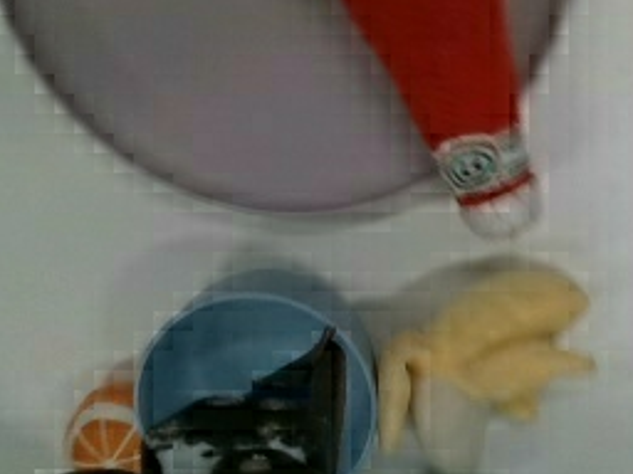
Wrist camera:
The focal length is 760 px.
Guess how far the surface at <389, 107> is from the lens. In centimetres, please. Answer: 32.7cm.
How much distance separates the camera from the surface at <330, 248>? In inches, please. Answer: 13.5in.
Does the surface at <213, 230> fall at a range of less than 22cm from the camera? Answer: No.
